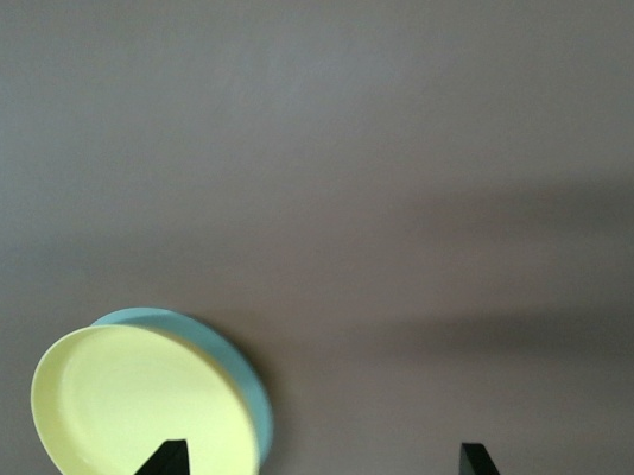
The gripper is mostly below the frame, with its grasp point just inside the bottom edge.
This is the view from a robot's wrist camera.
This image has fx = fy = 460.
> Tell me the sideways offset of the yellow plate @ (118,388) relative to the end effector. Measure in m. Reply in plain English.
I need to move sideways to line up with the yellow plate @ (118,388), and the move is 0.181 m left.
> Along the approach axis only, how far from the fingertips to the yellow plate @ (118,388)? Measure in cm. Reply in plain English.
The forward offset of the yellow plate @ (118,388) from the gripper's fingertips along the gripper's pointing direction is 20.0 cm.
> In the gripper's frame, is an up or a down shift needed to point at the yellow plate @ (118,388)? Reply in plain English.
For pointing at the yellow plate @ (118,388), the required vertical shift in the end effector's frame is down.
